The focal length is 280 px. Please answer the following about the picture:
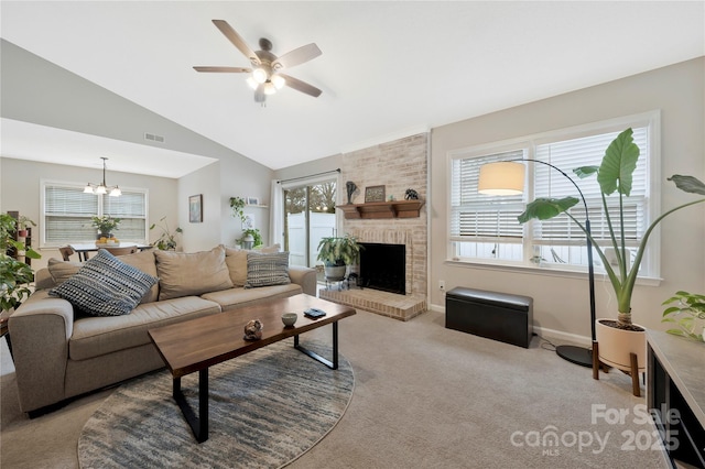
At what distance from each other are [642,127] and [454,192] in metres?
1.73

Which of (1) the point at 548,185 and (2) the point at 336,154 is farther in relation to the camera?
(2) the point at 336,154

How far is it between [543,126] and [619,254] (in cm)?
150

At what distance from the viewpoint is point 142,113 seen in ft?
14.7

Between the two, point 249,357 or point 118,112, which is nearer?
point 249,357

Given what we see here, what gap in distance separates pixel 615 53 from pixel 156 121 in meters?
5.95

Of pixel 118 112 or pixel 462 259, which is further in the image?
pixel 118 112

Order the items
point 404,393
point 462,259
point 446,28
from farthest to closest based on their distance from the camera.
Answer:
point 462,259 → point 446,28 → point 404,393

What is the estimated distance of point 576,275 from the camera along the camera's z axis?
2719 millimetres

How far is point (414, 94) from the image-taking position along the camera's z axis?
313cm

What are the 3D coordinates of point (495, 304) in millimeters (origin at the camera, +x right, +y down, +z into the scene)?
(1430, 701, 2760)

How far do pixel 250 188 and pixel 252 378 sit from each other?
4.58m

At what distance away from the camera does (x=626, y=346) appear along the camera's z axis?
1935 mm

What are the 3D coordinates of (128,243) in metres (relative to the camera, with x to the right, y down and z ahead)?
(-4.62, 0.19, 5.67)

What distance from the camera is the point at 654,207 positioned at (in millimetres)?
2348

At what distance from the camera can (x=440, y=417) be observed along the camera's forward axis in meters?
1.66

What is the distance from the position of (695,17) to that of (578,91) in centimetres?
80

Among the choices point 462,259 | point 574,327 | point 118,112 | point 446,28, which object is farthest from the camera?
point 118,112

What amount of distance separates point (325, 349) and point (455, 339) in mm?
1327

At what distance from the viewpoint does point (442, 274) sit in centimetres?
367

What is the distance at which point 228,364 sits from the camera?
2260mm

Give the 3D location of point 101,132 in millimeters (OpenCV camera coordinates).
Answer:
(-3766, -1531, 4137)

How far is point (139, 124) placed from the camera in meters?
4.46
